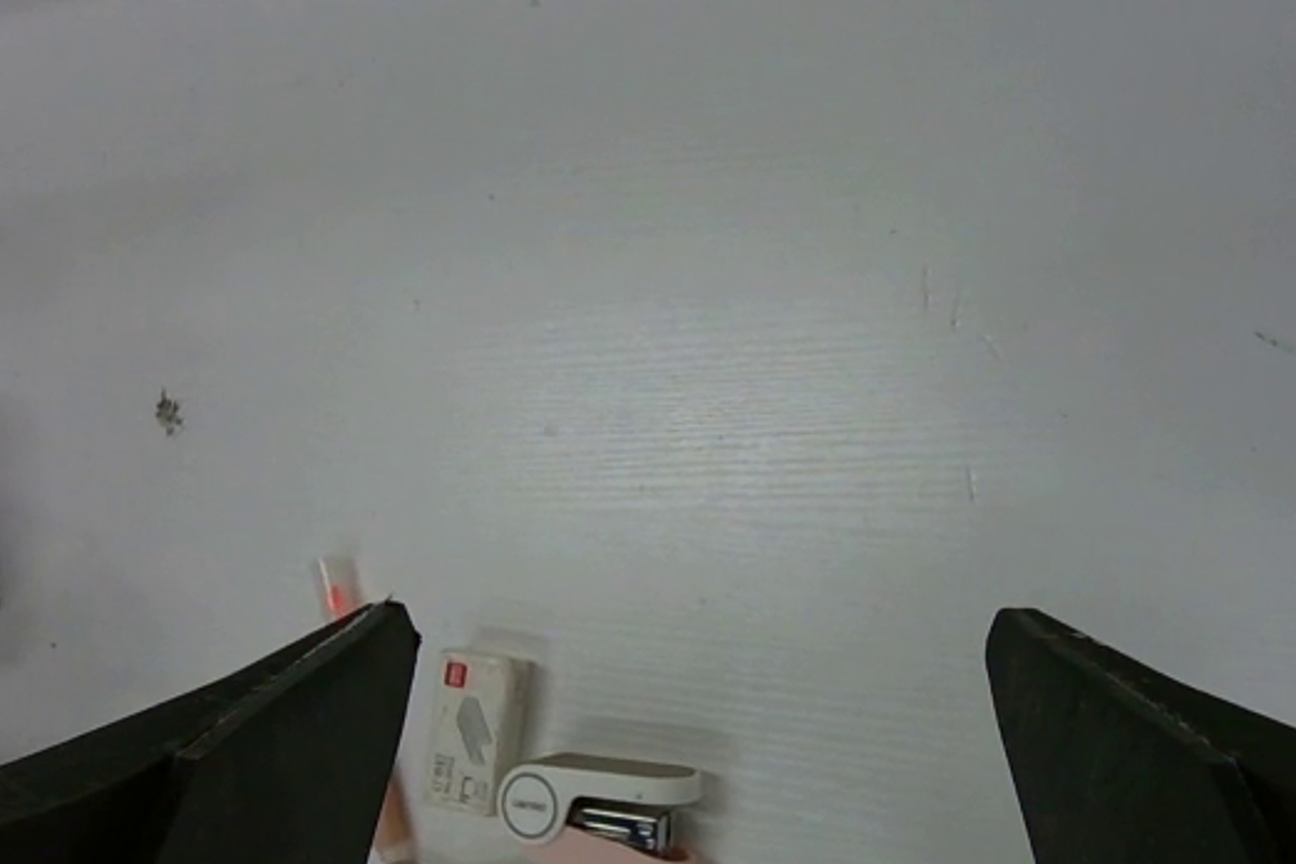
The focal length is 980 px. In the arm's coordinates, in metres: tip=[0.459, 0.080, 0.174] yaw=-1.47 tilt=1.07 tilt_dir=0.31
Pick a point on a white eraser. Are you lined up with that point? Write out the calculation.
White eraser: pixel (480, 711)
Where the gripper would land if lowered straight down: (901, 643)
Offset right in the image ≈ -0.143 m
Offset up in the image ≈ -0.021 m
Image right, in the arm's axes = (cos(yaw), sin(yaw)) = (cos(-1.47), sin(-1.47)) = (0.101, -0.995)
Image up, in the arm's axes = (-sin(yaw), cos(yaw)) = (0.995, 0.101)
Move = offset right · image right + offset up · image up = -0.143 · (0.101, -0.995) + (-0.021) · (0.995, 0.101) = (-0.035, 0.140) m
New position = tip + move = (0.459, 0.080) + (-0.035, 0.140) = (0.424, 0.220) m
Distance to move = √((-0.035)² + 0.140²) = 0.144 m
Lined up (within 0.02 m)? 0.144 ≥ 0.02, so no
